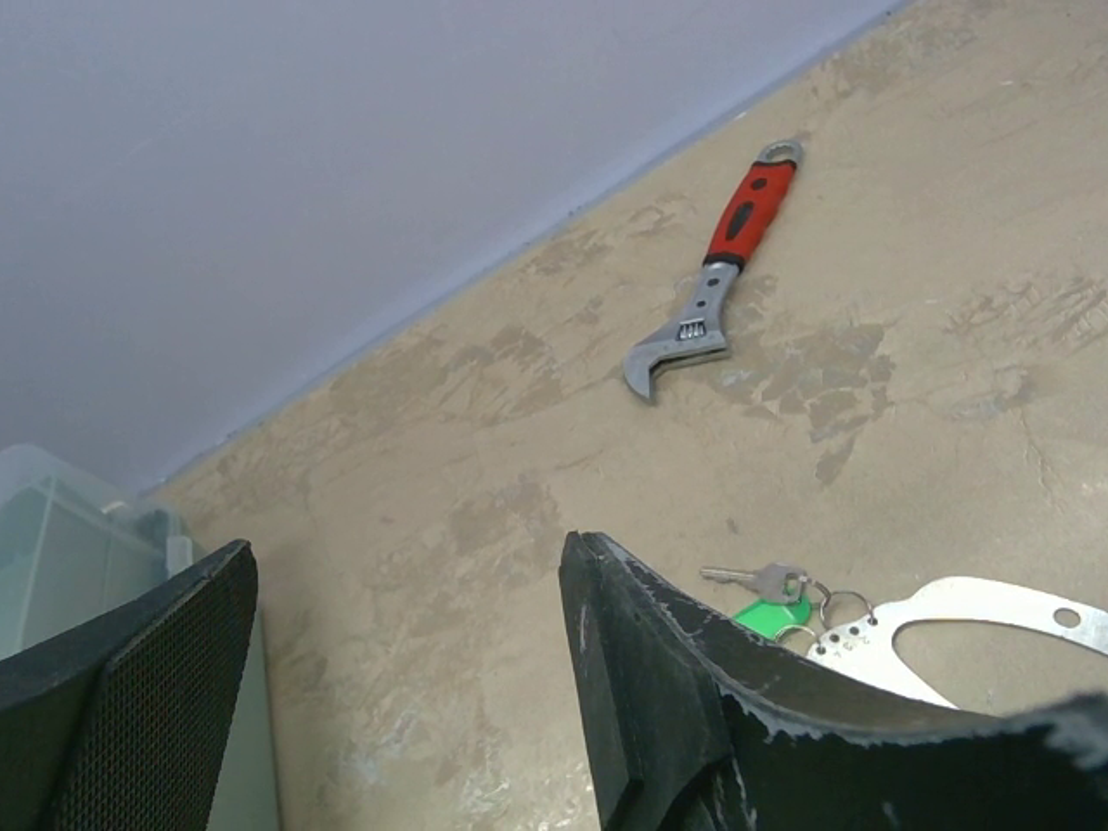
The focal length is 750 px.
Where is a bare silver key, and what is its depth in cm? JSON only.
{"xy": [776, 580], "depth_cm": 38.6}
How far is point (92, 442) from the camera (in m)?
0.69
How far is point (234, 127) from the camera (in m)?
0.56
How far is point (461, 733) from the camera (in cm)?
41.6
